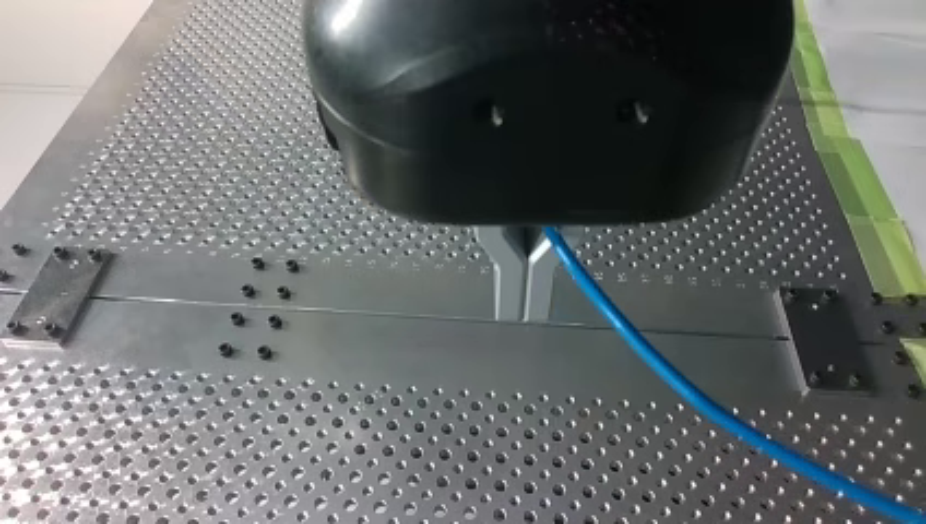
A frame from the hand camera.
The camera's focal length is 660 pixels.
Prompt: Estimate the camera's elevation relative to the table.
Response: The camera is at 43.8 centimetres.

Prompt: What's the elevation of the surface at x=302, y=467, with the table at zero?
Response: Its height is 0.0 centimetres.

